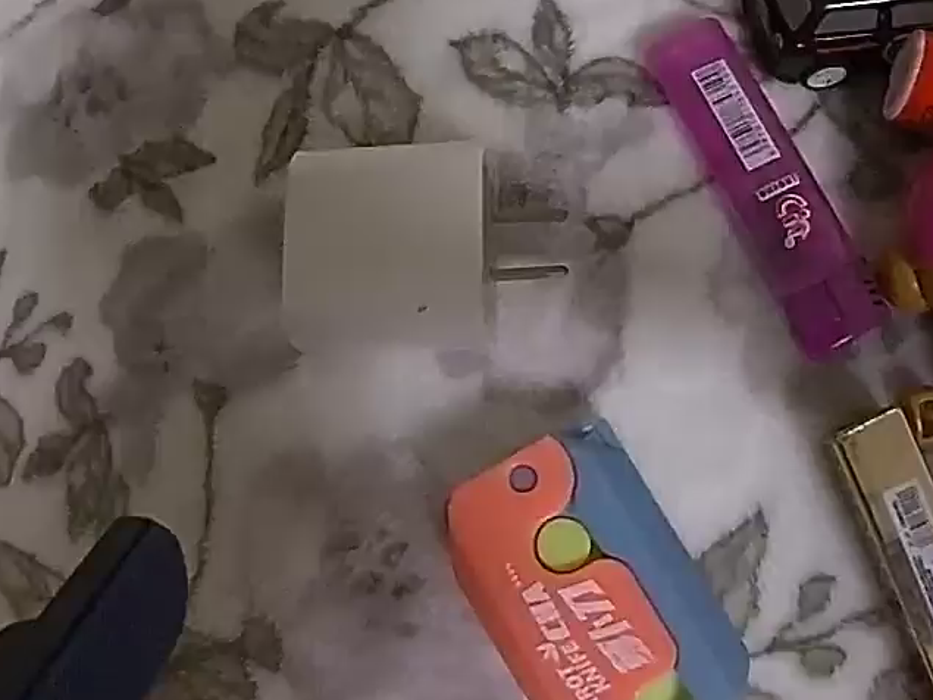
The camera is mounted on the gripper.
If a laser pointer's dot moved from the purple lighter at [763, 187] to the orange-and-blue toy cutter at [595, 616] on a screen displaying this picture, would it travel right or left? left
To get the purple lighter at [763, 187] sliding away from the orange-and-blue toy cutter at [595, 616], which side of it do I hit, right or left, camera view? left
Turn the image a quarter turn counterclockwise. Which of the orange-and-blue toy cutter at [595, 616] or the purple lighter at [763, 187] would then be further left? the purple lighter
